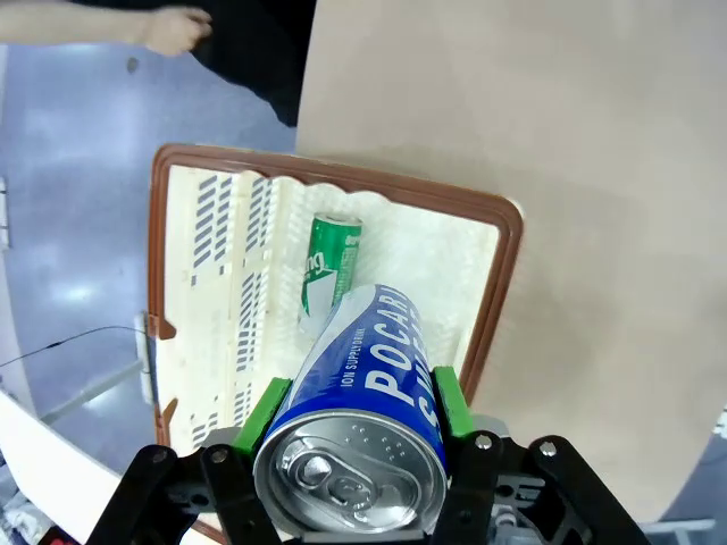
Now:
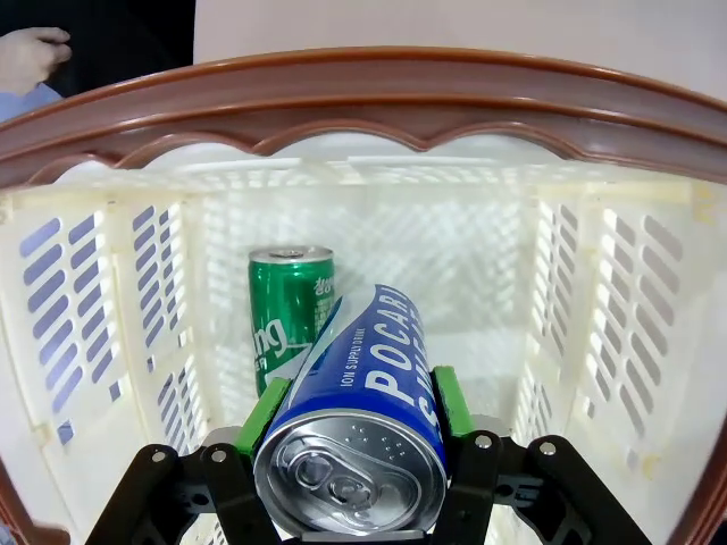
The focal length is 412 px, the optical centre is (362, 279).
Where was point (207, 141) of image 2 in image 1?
[293, 177]
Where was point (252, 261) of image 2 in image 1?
[315, 218]
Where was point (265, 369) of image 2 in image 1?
[308, 279]
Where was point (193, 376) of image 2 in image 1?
[265, 279]
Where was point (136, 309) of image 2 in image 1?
[245, 229]
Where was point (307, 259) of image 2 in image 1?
[346, 224]
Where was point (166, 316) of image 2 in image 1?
[259, 238]
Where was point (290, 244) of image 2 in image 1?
[340, 212]
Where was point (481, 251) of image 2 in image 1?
[454, 241]
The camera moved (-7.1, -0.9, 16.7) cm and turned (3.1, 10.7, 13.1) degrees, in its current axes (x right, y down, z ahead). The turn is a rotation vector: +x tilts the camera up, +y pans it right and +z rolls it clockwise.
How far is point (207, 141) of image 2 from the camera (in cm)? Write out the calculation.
Same point in image 1: (293, 177)
Lens distortion: too large to triangulate
Estimated depth ≈ 6.3 cm
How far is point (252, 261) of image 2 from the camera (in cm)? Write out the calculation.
Same point in image 1: (315, 218)
Lens distortion: small
Without the rotation = (315, 218) rotated by (-3.1, -10.7, -13.1) degrees = (225, 260)
Shift in x = 225 − 252 = -27 px
Pixels from centre = 225 − 362 = -137 px
Depth = (focal length × move right − pixels from centre × move ahead) ÷ shift = (412 × (-7.1) − (-137) × 16.7) ÷ (-27) = (-2925.2 − (-2287.9)) ÷ (-27) = -637.3 ÷ (-27) = 23.6 cm
